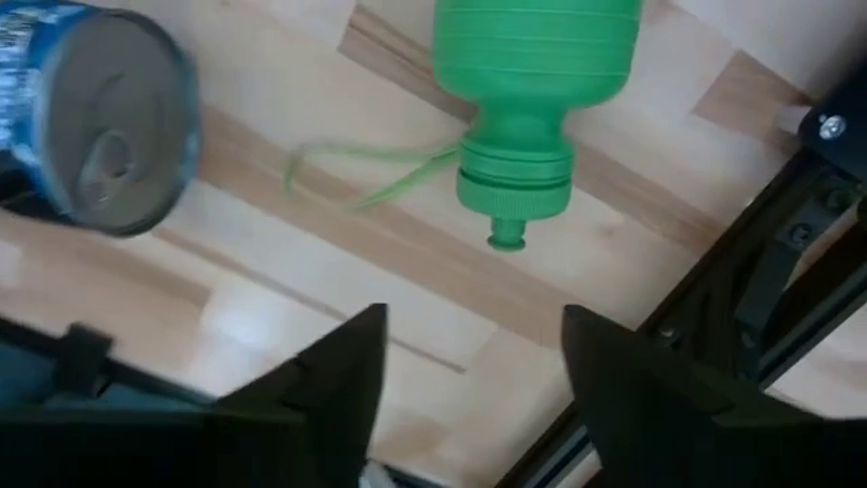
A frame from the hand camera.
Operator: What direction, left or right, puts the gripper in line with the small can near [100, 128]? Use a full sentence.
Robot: The side of the gripper that the small can near [100, 128] is on is the left.
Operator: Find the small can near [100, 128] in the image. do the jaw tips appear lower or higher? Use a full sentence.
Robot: The jaw tips are lower in the image.
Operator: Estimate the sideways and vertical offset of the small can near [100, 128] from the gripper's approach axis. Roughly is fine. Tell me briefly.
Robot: Move 13 centimetres left and 4 centimetres up.
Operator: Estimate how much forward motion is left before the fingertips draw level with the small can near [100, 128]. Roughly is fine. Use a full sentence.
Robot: The along-axis distance from the fingertips to the small can near [100, 128] works out to 6 centimetres.
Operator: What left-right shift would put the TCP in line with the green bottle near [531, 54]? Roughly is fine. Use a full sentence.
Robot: The arm's lateral step to align the jaws with the green bottle near [531, 54] is 2 centimetres right.
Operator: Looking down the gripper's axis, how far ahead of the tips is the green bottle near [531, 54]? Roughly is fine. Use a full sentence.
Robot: For the fingertips to be even with the green bottle near [531, 54], the arm must advance 5 centimetres.
